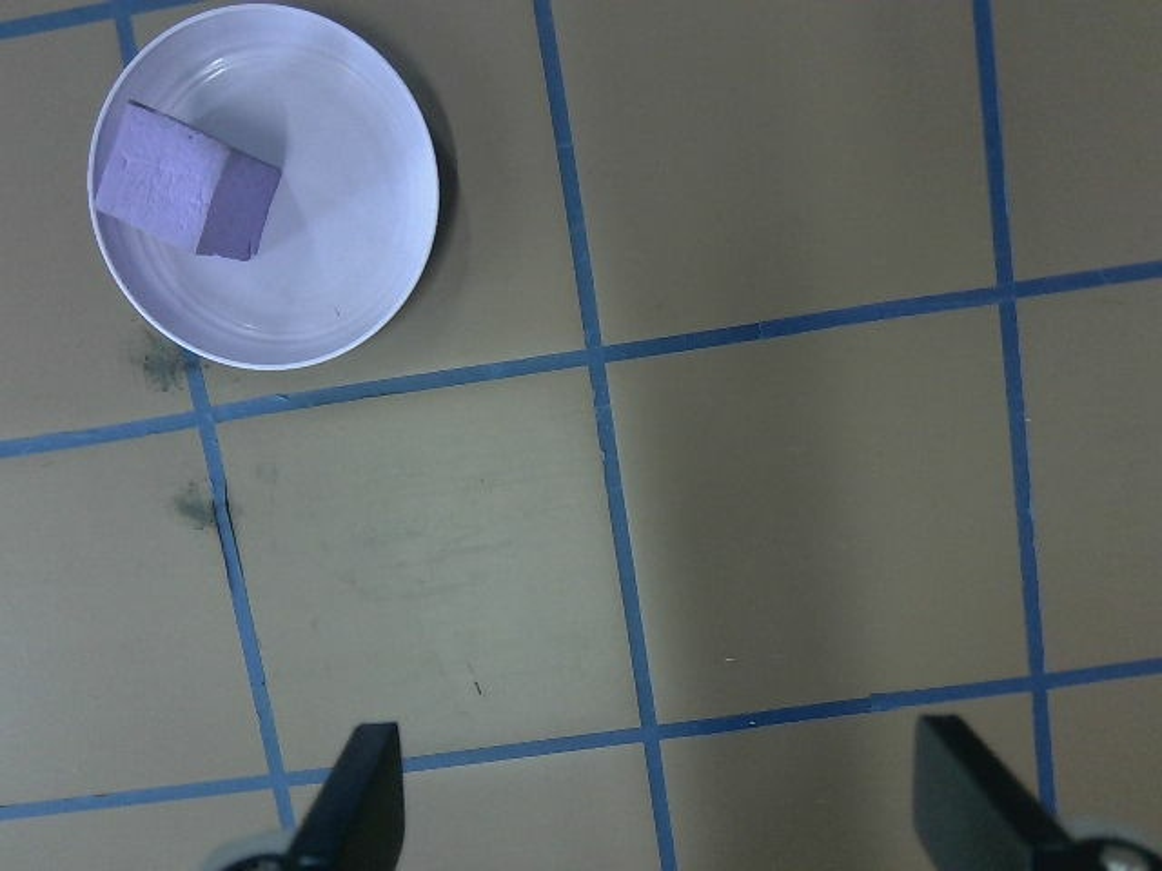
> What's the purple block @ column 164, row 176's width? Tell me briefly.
5.8 centimetres or so.
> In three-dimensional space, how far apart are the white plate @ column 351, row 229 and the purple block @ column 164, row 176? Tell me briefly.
About 10.1 centimetres apart.
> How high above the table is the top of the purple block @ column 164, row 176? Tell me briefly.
Its top is 6.6 centimetres up.
